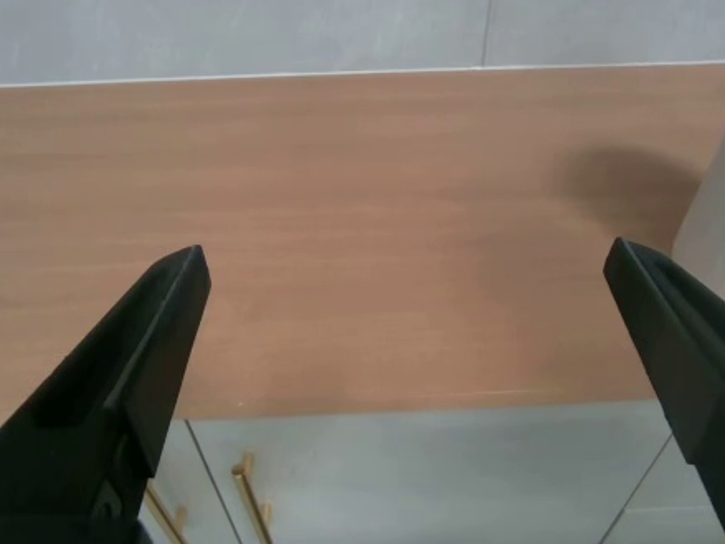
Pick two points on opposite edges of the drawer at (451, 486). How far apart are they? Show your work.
Actual span ≈ 34.3 cm
Edge pixels: (221, 496), (637, 478)
Apparent span = √((637 − 221)² + (496 − 478)²) = 416 px
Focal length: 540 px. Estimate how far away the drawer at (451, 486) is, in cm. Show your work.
Depth = focal length × actual span / apparent span = 540 × 34.3 / 416 = 44.5 cm
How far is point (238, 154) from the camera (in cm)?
58.2
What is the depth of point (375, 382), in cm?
35.7
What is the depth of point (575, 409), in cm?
34.9
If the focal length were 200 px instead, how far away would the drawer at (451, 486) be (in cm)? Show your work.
Depth = focal length × actual span / apparent span = 200 × 34.3 / 416 = 16.5 cm
